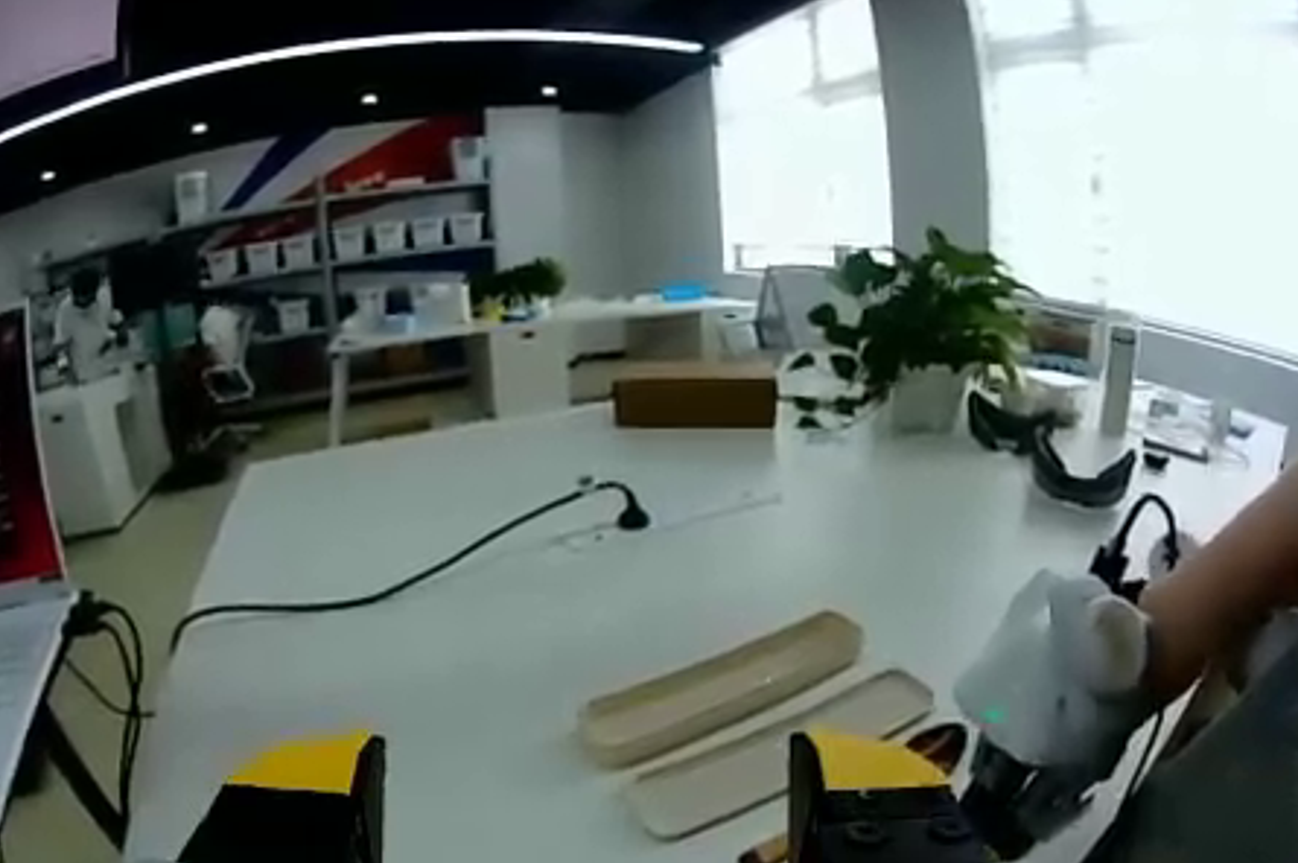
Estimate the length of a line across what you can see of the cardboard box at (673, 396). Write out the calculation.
Real size ~ 30.2 cm
Edge pixels: (613, 396), (777, 396)
Apparent size = 777 - 613 = 164 px
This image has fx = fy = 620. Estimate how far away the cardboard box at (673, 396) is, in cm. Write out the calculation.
Distance from the camera = focal length * real size / apparent size = 620 * 30.2 / 164 = 114.2 cm
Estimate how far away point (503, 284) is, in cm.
357.5
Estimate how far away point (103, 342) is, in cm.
319.1
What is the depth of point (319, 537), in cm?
74.1
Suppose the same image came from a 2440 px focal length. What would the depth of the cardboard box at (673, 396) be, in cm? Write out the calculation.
Distance from the camera = focal length * real size / apparent size = 2440 * 30.2 / 164 = 449.3 cm
